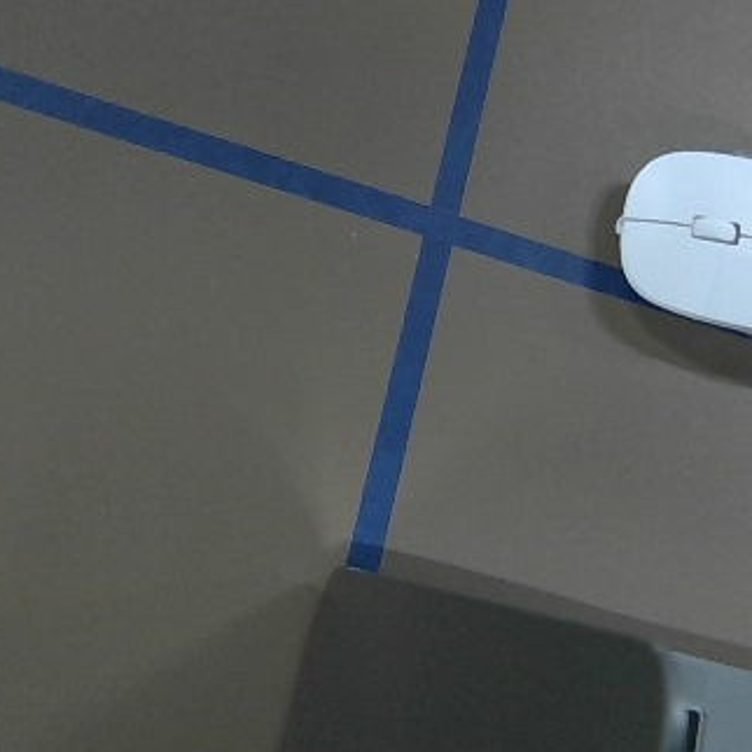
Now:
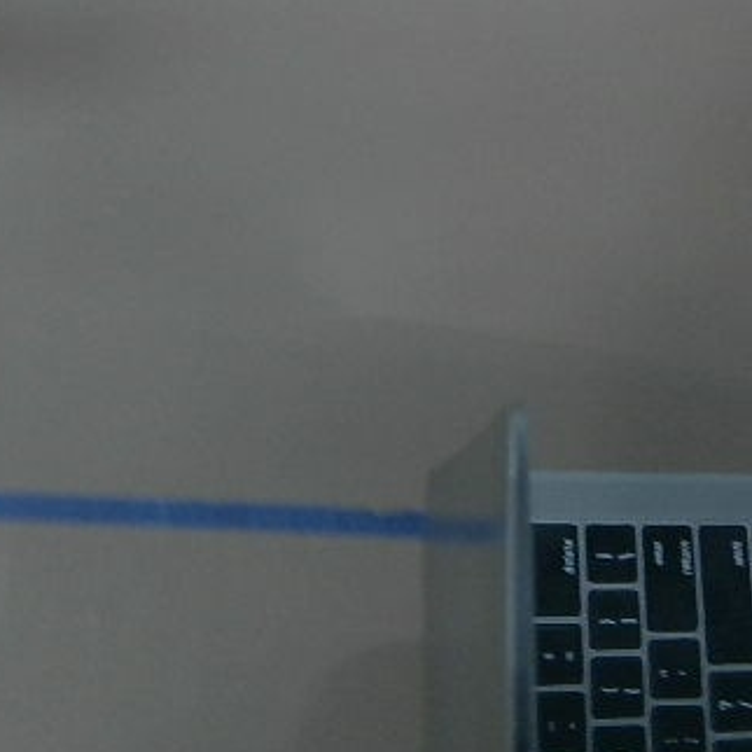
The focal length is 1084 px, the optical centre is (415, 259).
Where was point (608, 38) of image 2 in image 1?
out of view
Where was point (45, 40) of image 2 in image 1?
out of view
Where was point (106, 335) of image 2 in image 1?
out of view
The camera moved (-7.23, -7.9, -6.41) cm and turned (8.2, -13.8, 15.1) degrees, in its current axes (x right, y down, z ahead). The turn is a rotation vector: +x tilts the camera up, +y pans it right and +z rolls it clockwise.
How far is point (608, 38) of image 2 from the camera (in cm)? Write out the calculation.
Match in image 1: out of view, so can't triangulate
Depth by eye ≈ 47.5 cm
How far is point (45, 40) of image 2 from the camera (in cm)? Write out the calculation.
Match in image 1: out of view, so can't triangulate
Depth by eye ≈ 47.4 cm
